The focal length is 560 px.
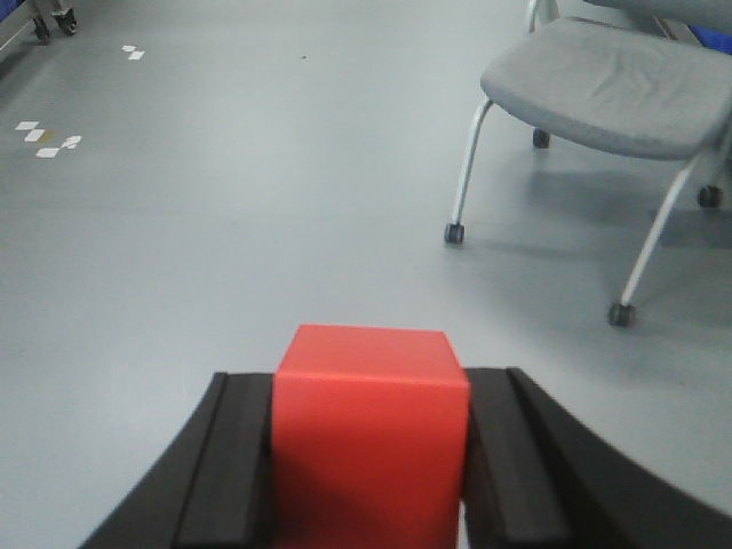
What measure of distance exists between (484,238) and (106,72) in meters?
1.667

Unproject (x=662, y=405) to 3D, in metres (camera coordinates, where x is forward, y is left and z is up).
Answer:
(1.124, -0.587, -0.294)

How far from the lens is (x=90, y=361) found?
1.298 metres

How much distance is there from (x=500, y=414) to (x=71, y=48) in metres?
2.775

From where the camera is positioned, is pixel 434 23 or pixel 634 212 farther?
pixel 434 23

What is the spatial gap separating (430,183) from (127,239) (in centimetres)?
86.2

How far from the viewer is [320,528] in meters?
0.109

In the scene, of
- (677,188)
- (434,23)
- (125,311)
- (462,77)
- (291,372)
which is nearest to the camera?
(291,372)

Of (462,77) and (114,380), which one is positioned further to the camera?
(462,77)

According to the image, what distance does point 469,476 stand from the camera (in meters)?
0.105

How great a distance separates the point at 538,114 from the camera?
112.0 centimetres

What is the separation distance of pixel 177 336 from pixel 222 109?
3.180ft

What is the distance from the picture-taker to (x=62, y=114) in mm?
2046

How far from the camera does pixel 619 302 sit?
1225 mm

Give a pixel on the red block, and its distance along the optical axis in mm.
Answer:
[371, 446], 104 mm

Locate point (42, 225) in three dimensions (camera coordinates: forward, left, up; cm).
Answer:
(163.4, 91.9, 8.7)

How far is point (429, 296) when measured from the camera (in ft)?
4.452

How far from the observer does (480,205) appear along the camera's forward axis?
1.561 meters
